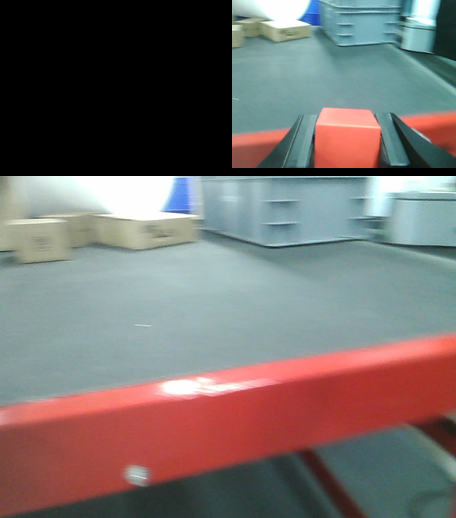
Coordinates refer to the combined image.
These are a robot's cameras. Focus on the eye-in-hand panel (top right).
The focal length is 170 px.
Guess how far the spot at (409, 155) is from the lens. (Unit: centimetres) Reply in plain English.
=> In this image, the depth of the spot at (409, 155) is roughly 7.6 centimetres.
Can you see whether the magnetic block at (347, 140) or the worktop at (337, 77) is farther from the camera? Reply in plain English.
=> In terms of distance to the camera, between the magnetic block at (347, 140) and the worktop at (337, 77) the larger belongs to the worktop.
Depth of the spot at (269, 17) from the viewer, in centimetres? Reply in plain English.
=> The spot at (269, 17) appears at a camera distance of 122.3 centimetres.
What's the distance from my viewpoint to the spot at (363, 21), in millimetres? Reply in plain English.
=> From the viewpoint of this photo, the spot at (363, 21) is 1034 millimetres away.
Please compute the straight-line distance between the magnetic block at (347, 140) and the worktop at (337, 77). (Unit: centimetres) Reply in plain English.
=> The distance of the magnetic block at (347, 140) from the worktop at (337, 77) is about 63.6 centimetres.
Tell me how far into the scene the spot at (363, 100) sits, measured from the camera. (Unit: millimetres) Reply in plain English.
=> Along the camera's viewing axis, the spot at (363, 100) is 581 millimetres out.
